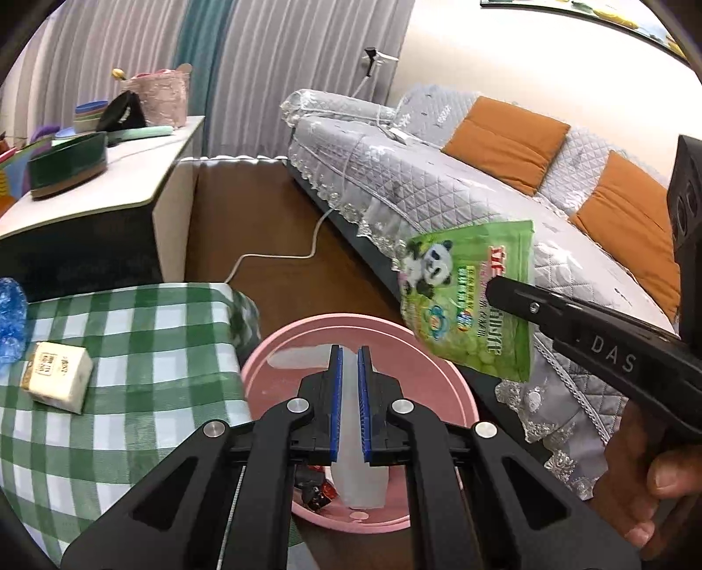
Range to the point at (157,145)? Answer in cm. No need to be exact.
37
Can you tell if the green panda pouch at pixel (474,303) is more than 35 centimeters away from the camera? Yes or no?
No
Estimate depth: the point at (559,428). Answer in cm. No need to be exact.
33
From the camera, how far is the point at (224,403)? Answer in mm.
173
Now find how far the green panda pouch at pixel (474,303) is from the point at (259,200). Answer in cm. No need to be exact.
127
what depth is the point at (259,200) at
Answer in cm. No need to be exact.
123
